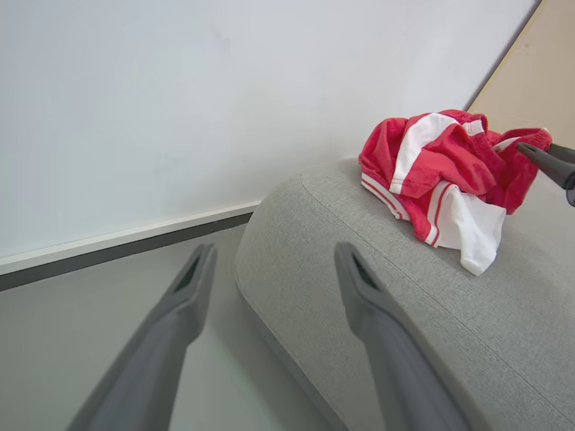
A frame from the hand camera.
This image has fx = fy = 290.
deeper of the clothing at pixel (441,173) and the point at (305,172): the point at (305,172)
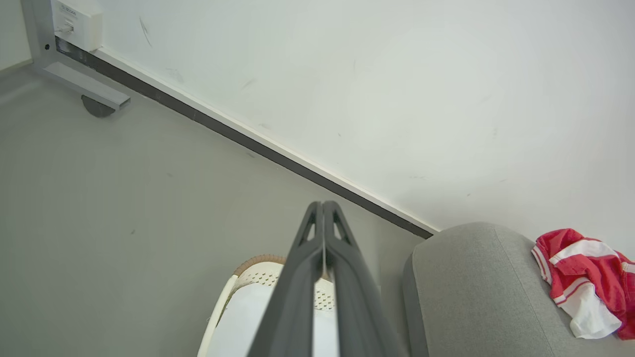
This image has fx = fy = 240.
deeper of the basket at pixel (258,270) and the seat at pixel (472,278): the seat
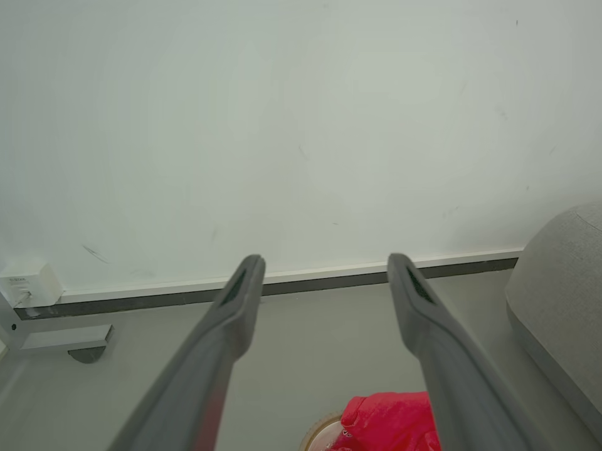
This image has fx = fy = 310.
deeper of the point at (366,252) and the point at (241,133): the point at (366,252)
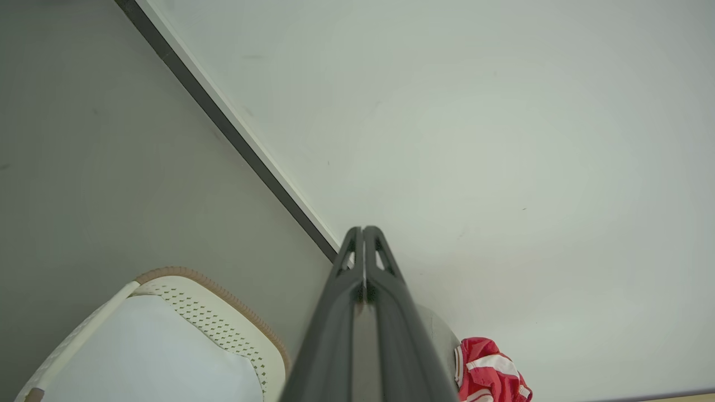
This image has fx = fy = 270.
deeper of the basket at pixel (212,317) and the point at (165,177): the point at (165,177)
